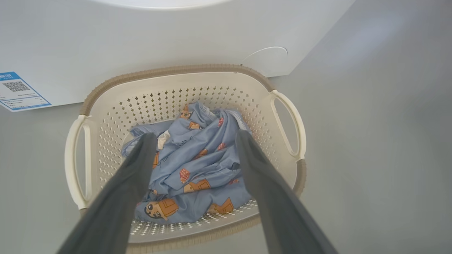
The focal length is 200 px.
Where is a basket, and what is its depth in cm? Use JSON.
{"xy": [144, 97], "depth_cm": 34.5}
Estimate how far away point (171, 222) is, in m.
0.277
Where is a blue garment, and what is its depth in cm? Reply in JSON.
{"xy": [197, 183], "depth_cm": 31.9}
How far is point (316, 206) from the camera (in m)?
0.394
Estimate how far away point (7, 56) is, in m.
0.244
